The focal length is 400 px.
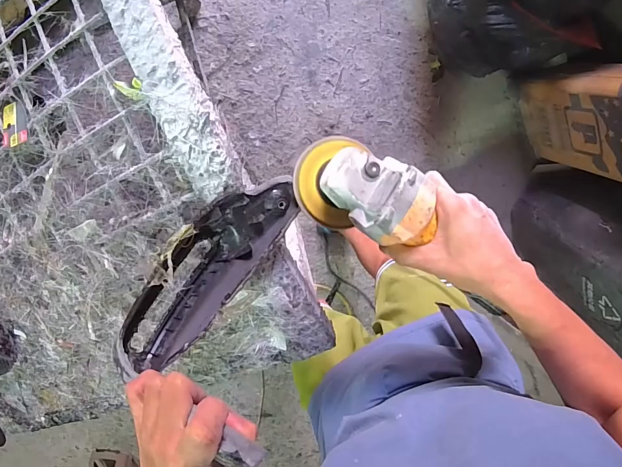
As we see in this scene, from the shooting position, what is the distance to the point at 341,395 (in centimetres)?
55.1

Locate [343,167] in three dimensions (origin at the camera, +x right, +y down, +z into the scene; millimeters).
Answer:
(29, -59, 354)

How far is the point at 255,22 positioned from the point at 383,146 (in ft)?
1.888

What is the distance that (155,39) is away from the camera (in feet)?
1.090

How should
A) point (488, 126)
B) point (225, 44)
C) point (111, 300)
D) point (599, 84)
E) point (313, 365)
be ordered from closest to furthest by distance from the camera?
point (111, 300)
point (313, 365)
point (599, 84)
point (225, 44)
point (488, 126)

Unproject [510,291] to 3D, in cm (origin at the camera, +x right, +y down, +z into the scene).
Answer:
(17.3, 5.4, 31.4)

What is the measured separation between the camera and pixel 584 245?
97.1 centimetres

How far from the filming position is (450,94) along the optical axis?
1.251m

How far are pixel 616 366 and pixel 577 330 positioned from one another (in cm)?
6.6

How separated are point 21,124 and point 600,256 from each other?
4.286ft

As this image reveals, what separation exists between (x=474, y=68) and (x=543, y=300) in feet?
3.584

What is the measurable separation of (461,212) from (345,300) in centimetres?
113.7

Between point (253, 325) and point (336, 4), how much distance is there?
1.053m

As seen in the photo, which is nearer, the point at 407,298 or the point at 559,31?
the point at 407,298

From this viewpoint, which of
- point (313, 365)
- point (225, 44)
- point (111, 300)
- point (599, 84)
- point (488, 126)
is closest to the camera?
point (111, 300)

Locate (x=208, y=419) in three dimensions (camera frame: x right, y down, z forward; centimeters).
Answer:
(-5.7, 10.5, 20.0)

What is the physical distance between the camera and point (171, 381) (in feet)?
0.744

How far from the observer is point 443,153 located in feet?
4.335

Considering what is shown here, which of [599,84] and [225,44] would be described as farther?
[225,44]

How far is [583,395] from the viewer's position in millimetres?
291

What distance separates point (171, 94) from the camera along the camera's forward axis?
0.355m

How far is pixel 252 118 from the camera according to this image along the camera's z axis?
1.187 metres

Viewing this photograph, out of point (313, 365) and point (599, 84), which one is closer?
point (313, 365)
